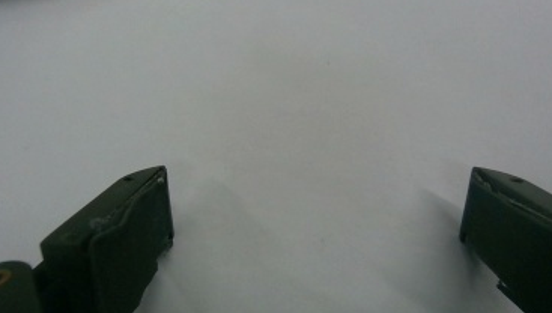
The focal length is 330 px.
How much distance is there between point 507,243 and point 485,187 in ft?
0.044

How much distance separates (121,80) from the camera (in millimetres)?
134

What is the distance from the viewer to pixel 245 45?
0.142m

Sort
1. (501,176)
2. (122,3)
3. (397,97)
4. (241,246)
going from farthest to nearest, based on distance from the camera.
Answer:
(122,3), (397,97), (241,246), (501,176)

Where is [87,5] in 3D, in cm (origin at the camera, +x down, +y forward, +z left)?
(-7.0, 15.5, 8.7)

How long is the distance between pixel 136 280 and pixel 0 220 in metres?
0.069

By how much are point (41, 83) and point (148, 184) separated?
0.092 m

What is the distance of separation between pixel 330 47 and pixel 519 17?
0.308 ft

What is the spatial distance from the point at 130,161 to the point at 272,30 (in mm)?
84

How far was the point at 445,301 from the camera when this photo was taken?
3.74 inches

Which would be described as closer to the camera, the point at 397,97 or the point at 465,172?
the point at 465,172

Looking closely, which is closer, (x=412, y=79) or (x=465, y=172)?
(x=465, y=172)

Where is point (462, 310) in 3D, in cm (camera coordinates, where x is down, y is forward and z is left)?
(4.6, 9.3, -5.5)

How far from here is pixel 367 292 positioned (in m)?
0.097

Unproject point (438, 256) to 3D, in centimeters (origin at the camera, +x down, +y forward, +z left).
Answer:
(3.1, 9.7, -5.0)

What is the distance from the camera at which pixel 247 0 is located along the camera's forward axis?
156 mm

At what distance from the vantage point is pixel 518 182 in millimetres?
75

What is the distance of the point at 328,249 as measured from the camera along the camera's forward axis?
10.3cm

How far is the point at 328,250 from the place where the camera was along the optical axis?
102mm

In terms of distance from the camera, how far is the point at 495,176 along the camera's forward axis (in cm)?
7.8

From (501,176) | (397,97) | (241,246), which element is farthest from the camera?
(397,97)

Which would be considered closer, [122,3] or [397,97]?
[397,97]

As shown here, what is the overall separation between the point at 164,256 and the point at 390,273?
0.220 feet
